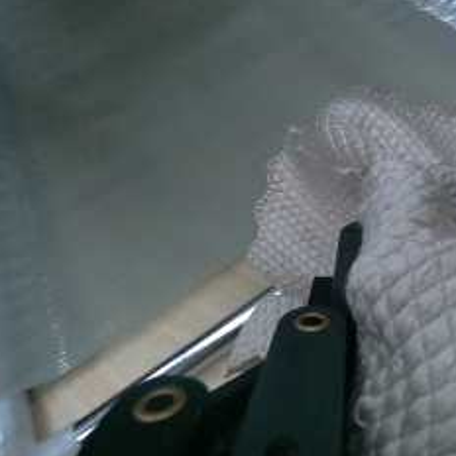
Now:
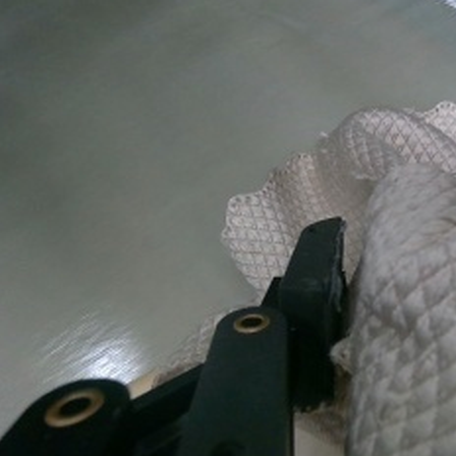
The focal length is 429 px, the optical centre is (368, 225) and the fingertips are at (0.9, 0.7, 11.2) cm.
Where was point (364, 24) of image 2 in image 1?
[374, 35]
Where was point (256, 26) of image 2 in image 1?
[291, 40]
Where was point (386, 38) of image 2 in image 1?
[390, 44]
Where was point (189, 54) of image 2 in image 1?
[241, 61]
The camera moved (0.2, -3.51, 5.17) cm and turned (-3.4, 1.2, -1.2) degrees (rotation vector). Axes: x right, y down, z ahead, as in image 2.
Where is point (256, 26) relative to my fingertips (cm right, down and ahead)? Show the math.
In image 1: (291, 40)
Lens distortion: small
With the camera's turn undone = (291, 40) rotated by (3.4, -1.2, 1.2) degrees = (284, 6)
Parallax in x = 284 - 256 = 28 px
Pixels from centre = 284 - 368 = -84 px
Depth = (focal length * move right - pixels from centre * move ahead) / parallax = (429 * 0.2 - (-84) * 5.17) / 28 = (85.8 - (-434.28)) / 28 = 520.08 / 28 = 18.6 cm
Right of the camera = (x - centre x) * depth / focal length = (256 - 368) * 18.6 / 429 = -4.9 cm
Down from the camera = (y - centre y) * depth / focal length = (26 - 225) * 18.6 / 429 = -8.6 cm
From the fingertips = (right, down, depth) - fingertips = (-4.9, -8.6, 18.6) - (0.9, 0.7, 11.2) = (-5.8, -9.3, 7.4) cm
Between the fingers? no
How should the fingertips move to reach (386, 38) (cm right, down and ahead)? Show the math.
In image 1: (390, 44)
Lens distortion: small
With the camera's turn undone = (390, 44) rotated by (3.4, -1.2, 1.2) degrees = (386, 14)
Parallax in y = 14 - 38 = -24 px
Pixels from centre = 14 - 225 = -211 px
Depth = (focal length * move down - pixels from centre * move ahead) / parallax = (429 * (-3.51) - (-211) * 5.17) / (-24) = (-1505.79 - (-1090.87)) / (-24) = -414.92 / (-24) = 17.3 cm
Right of the camera = (x - centre x) * depth / focal length = (386 - 368) * 17.3 / 429 = 0.7 cm
Down from the camera = (y - centre y) * depth / focal length = (38 - 225) * 17.3 / 429 = -7.5 cm
From the fingertips = (right, down, depth) - fingertips = (0.7, -7.5, 17.3) - (0.9, 0.7, 11.2) = (-0.2, -8.2, 6.1) cm
Between the fingers? no
